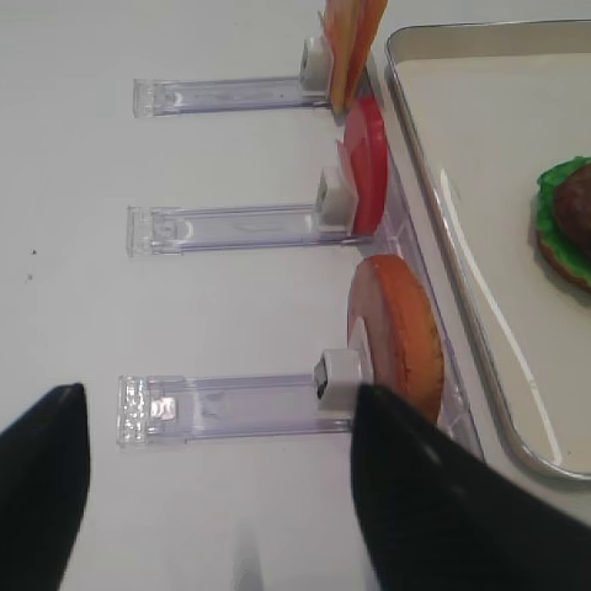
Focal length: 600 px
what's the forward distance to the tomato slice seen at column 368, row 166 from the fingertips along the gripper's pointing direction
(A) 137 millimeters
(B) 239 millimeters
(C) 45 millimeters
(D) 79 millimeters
B
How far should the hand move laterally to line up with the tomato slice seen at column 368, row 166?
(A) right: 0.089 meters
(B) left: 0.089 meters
A
